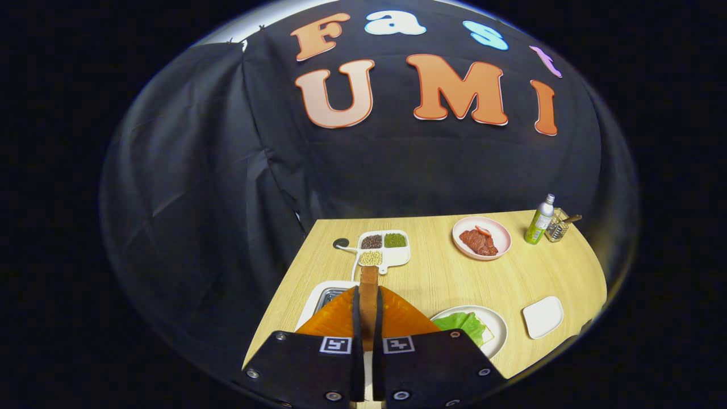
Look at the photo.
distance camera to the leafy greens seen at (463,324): 27.6 cm.
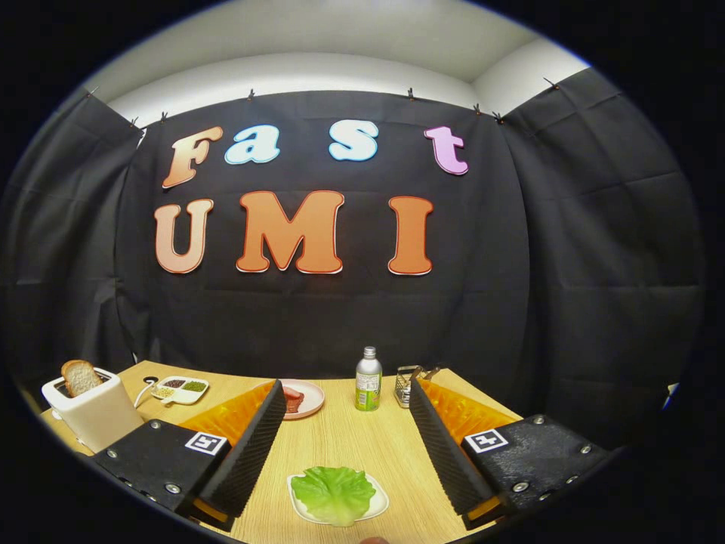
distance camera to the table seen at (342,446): 36.9 cm.
